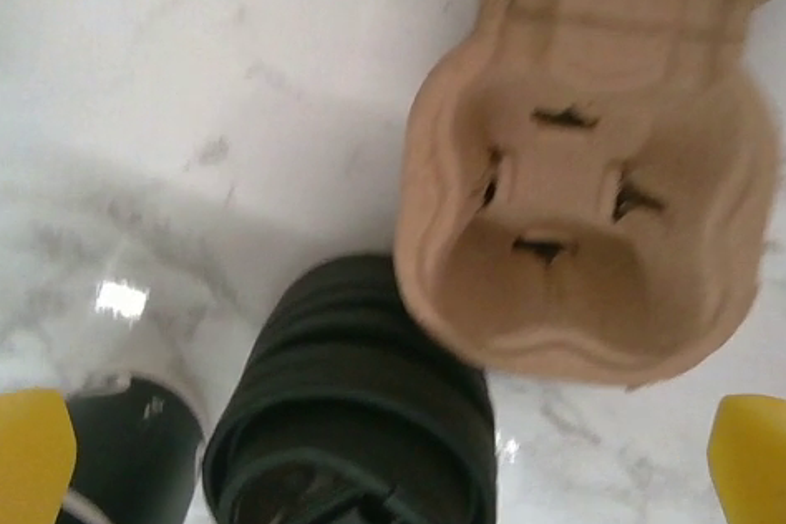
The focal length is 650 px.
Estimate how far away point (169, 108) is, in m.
0.263
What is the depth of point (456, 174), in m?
0.190
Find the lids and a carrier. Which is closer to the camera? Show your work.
Lids: pixel (357, 450), depth ~ 17.2 cm
Carrier: pixel (602, 184), depth ~ 22.5 cm
Compare the depths: 17.2 < 22.5
Answer: lids
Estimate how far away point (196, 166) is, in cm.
26.7
